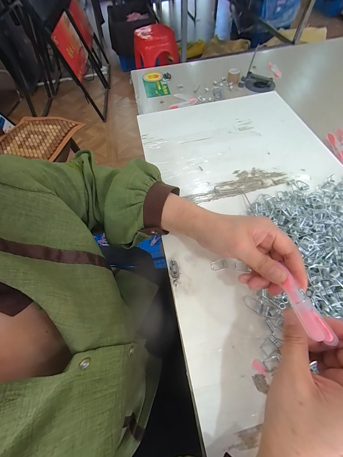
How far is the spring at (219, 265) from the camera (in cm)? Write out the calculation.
Opposite edges: (210, 266), (228, 263)
Physical size ≈ 2.5 cm
Apparent size = √((228 - 210)² + (266 - 263)²) = 18 px
Focal length ≈ 180 px
Distance = focal length × physical size / apparent size = 180 × 2.5 / 18 = 25.0 cm
